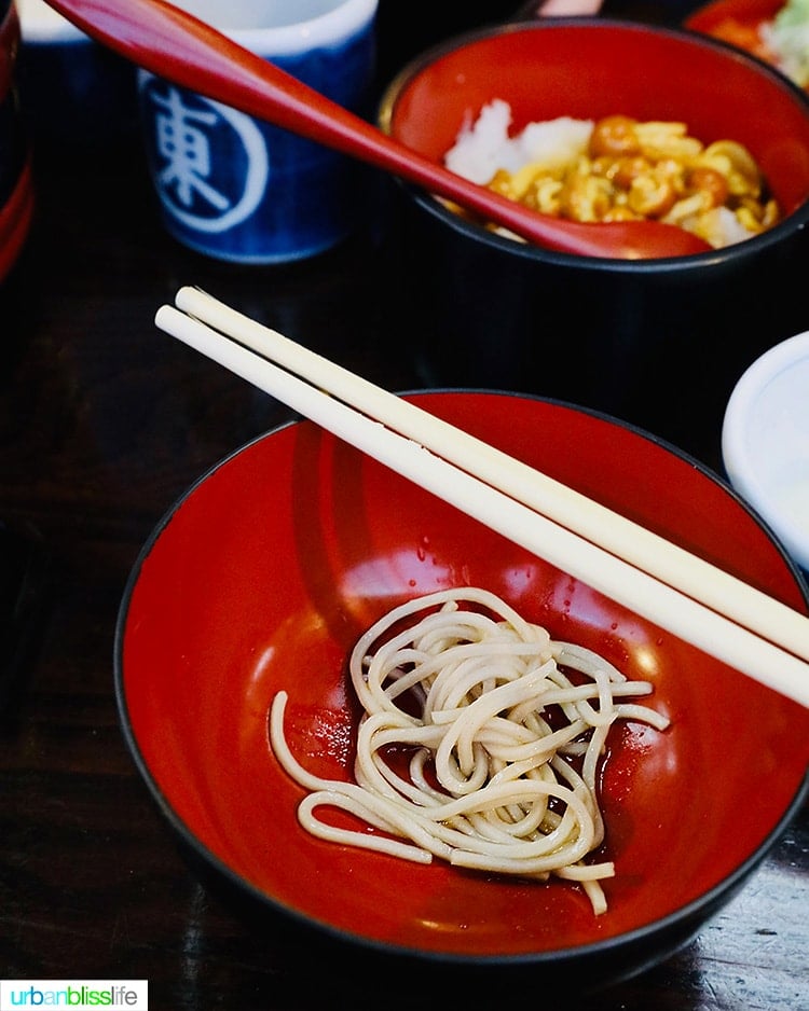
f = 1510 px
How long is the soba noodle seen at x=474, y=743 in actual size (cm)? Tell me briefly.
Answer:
I'd put the soba noodle seen at x=474, y=743 at 7.2 centimeters.
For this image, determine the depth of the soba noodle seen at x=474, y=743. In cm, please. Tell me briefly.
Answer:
Around 27.9 centimeters.
